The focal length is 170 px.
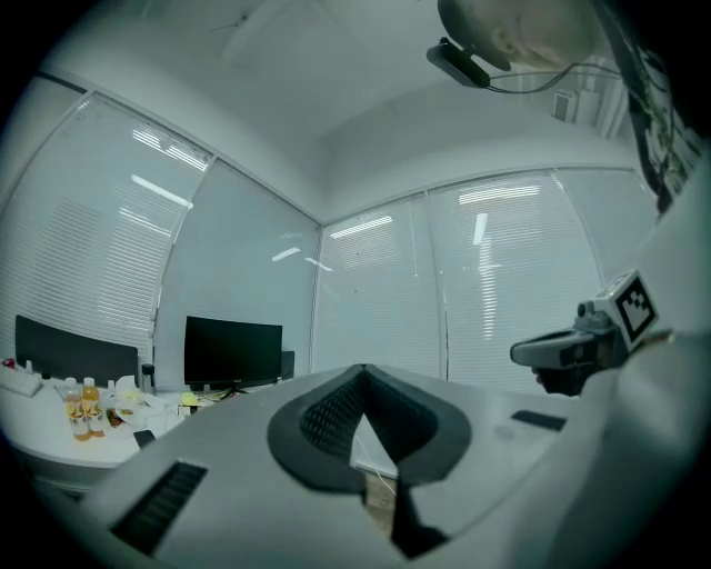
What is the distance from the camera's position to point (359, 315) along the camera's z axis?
1380mm

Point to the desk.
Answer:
[46, 446]

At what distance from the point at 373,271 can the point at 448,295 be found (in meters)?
0.62

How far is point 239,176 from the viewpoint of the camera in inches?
41.85

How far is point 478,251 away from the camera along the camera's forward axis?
39.96 inches

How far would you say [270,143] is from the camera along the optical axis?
128.9 centimetres

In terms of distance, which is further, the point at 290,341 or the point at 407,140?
the point at 407,140

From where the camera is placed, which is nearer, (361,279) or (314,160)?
(361,279)

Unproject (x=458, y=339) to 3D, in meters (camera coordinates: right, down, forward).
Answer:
(0.652, 0.358, 0.974)

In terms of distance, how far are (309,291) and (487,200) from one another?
1.76 m

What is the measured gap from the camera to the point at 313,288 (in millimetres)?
1693

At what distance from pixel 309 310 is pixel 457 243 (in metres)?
1.42

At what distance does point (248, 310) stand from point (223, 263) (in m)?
0.38

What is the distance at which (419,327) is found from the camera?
1.12 m

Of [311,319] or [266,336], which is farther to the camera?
[311,319]

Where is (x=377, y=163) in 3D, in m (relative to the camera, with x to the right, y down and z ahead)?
(0.220, -1.413, 1.706)

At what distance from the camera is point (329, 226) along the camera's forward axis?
1.83m

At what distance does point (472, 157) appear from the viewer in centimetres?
116.0
